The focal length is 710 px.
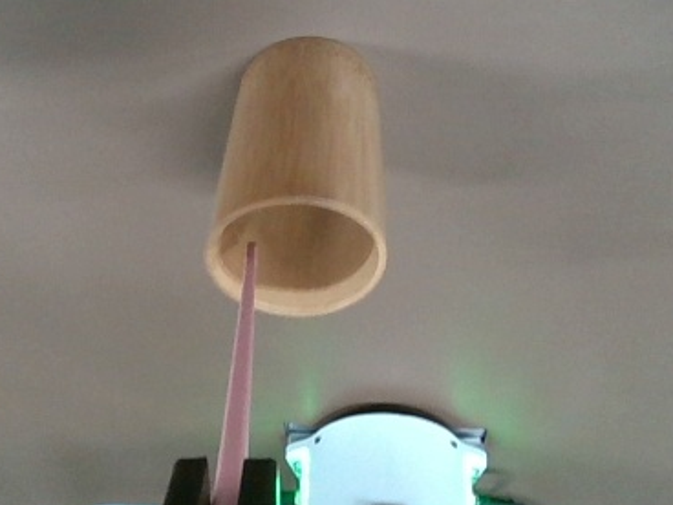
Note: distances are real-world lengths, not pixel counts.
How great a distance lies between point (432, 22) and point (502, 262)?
0.637 feet

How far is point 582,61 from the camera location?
386 millimetres

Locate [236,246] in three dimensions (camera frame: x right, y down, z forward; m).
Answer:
(-0.049, -0.003, 0.345)

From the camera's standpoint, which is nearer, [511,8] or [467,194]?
[511,8]

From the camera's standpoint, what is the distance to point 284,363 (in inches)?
23.80

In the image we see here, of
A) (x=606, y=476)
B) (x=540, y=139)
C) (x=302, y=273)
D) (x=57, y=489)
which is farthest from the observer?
(x=57, y=489)

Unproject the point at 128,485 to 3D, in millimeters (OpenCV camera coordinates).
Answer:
(-237, 266, 795)

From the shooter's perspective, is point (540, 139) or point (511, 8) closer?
point (511, 8)

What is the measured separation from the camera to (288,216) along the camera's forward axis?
0.382 metres

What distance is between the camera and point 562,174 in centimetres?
44.4

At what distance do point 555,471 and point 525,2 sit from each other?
50.8cm

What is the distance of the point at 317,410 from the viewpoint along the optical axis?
0.657 metres

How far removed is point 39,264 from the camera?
519 millimetres

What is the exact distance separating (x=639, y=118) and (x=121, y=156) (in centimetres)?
30.9

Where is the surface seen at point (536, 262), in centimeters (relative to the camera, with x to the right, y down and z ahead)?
(13.7, 0.7, 50.2)

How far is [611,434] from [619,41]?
0.410 metres

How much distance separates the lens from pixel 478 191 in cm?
45.6

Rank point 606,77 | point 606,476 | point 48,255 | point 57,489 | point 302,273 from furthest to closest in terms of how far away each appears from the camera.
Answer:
point 57,489
point 606,476
point 48,255
point 606,77
point 302,273

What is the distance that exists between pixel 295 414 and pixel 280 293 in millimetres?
338

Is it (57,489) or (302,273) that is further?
(57,489)

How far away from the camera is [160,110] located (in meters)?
0.415

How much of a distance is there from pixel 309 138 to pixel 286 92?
1.62 inches

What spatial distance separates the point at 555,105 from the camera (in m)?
0.407
